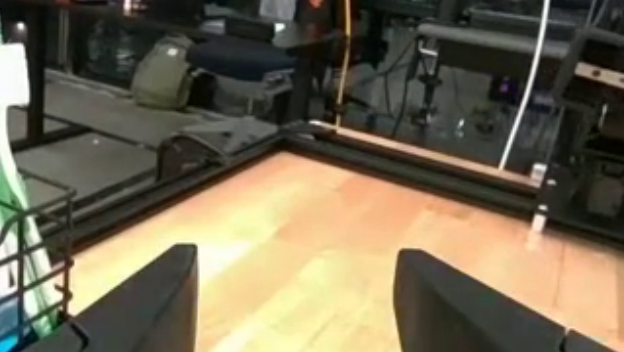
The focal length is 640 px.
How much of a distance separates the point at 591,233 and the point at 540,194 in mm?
63

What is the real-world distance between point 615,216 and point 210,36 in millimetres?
1838

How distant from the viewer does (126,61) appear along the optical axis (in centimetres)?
430.5

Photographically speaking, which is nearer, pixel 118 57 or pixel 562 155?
pixel 562 155

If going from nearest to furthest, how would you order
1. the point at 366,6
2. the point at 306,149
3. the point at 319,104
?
the point at 306,149, the point at 319,104, the point at 366,6

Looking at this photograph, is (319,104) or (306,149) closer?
(306,149)

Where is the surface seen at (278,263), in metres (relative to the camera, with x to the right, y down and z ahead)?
(-0.029, 0.072, 0.526)

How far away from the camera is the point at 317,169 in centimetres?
77.2

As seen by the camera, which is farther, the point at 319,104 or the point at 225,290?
the point at 319,104

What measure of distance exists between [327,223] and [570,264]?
23.0cm

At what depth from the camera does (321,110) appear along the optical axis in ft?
9.261

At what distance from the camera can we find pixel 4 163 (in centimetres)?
30.5

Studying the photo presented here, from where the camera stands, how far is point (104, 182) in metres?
2.820

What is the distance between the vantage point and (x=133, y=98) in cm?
410.9

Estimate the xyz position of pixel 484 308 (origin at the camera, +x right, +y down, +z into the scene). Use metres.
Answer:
(0.022, 0.017, 0.084)

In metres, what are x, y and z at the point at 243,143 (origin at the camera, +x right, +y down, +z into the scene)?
(-0.084, -0.039, 0.750)

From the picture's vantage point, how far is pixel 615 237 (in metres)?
0.686

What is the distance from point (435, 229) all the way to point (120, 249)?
0.317m

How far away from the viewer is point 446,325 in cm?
8.8

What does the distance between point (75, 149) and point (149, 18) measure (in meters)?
1.069

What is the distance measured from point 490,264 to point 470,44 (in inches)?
24.84

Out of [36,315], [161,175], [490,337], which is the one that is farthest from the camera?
[161,175]

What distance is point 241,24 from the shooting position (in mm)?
2240
